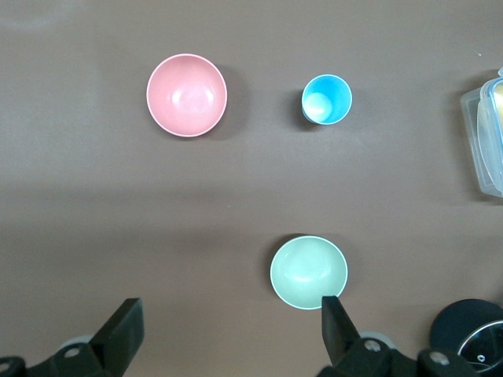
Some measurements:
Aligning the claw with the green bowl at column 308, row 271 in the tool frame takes 119 millimetres right and 142 millimetres down.
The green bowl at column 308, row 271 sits 437 millimetres from the gripper's fingertips.
